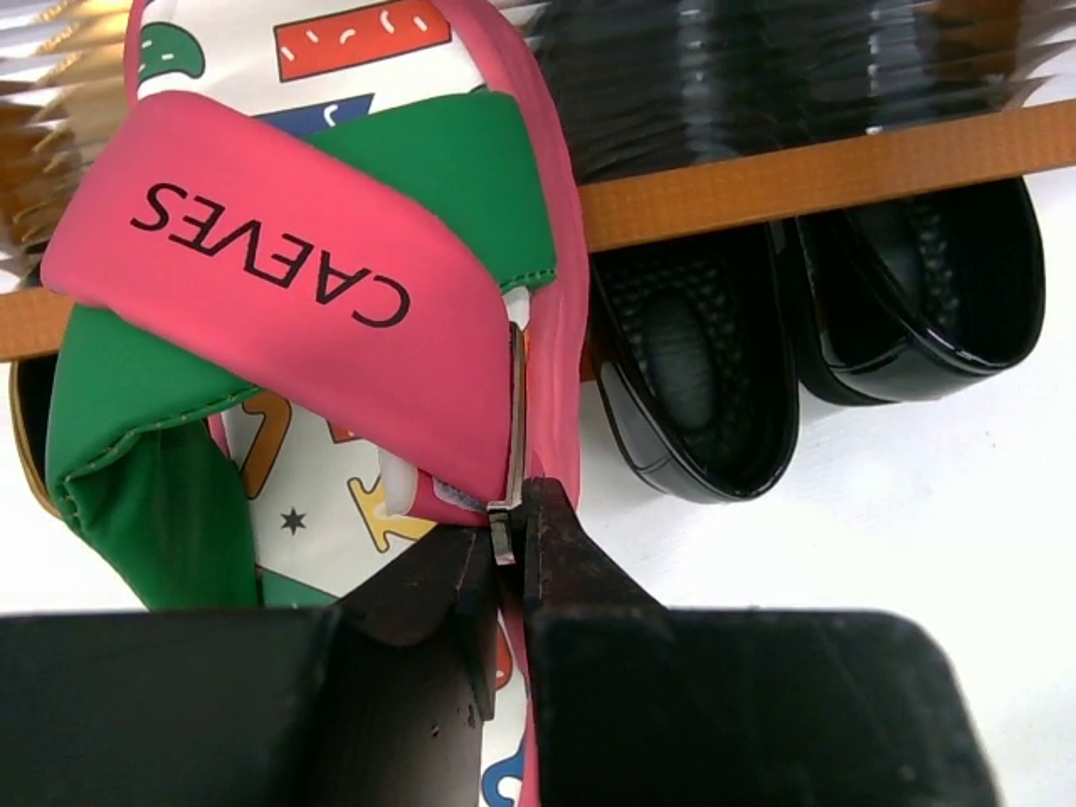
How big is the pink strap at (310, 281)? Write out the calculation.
Actual size ≈ 7.5 cm
Edge pixels: (89, 172), (508, 379)
Size in the image = √((508 - 89)² + (379 - 172)²) = 467 px
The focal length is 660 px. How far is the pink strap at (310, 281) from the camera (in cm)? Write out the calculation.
Distance = focal length × actual size / size in the image = 660 × 7.5 / 467 = 10.6 cm
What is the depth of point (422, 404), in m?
0.109
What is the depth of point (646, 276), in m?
0.258
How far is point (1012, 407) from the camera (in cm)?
36.7
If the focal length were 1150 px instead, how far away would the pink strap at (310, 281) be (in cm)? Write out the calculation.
Distance = focal length × actual size / size in the image = 1150 × 7.5 / 467 = 18.5 cm
